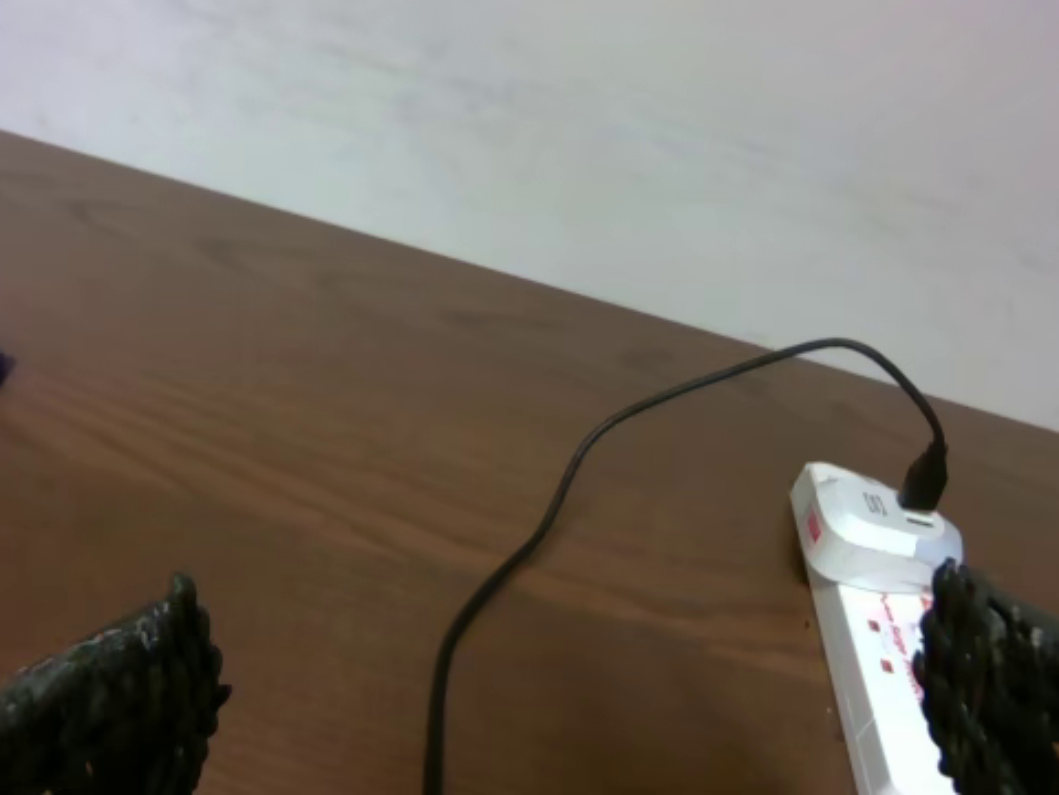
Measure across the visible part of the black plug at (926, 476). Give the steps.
Real size ≈ 3.4 cm
Edges: (913, 509), (941, 442)
Apparent size = sqrt((941 - 913)^2 + (509 - 442)^2) = 73 px
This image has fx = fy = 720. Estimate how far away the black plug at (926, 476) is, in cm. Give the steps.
Distance from the camera = focal length * real size / apparent size = 720 * 3.4 / 73 = 33.5 cm
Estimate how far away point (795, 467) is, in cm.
45.7
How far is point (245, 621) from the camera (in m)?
0.274
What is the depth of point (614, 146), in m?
0.555
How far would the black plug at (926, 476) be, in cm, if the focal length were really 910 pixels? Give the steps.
Distance from the camera = focal length * real size / apparent size = 910 * 3.4 / 73 = 42.4 cm
